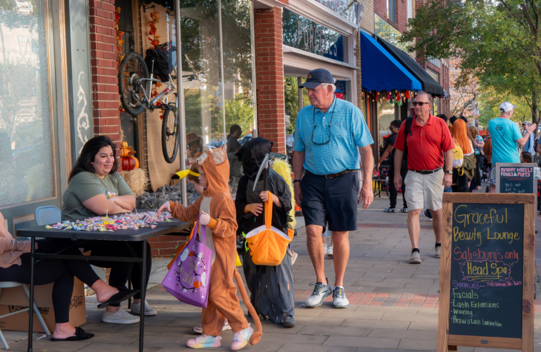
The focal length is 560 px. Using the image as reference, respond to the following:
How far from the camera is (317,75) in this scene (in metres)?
5.05

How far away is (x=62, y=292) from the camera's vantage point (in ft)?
14.0

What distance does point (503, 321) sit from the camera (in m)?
3.61

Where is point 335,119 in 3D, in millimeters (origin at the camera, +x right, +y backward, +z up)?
(586, -5070, 503)

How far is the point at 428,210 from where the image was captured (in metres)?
10.2

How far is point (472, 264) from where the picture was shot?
12.3 feet

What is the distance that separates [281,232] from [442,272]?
1.25 meters

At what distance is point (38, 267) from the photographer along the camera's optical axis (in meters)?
4.18

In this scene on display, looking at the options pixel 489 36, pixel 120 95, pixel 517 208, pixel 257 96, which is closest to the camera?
pixel 517 208

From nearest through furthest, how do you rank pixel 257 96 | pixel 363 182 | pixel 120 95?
pixel 363 182, pixel 120 95, pixel 257 96

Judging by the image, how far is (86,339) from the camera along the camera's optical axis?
14.2 feet

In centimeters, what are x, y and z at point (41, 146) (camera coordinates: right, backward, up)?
(-218, -536, 28)

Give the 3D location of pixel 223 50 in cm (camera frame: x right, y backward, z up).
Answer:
(-73, -873, 195)

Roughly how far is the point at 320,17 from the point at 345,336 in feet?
30.1

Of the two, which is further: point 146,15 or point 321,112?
point 146,15

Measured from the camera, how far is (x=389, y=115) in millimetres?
19891

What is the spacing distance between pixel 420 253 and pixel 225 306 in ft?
13.4

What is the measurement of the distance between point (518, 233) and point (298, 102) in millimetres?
9491

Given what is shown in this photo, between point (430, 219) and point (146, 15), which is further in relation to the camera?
point (430, 219)

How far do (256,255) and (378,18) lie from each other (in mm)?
14153

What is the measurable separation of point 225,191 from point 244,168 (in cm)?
62

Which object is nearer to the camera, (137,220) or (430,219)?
(137,220)

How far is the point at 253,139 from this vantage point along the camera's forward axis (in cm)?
466
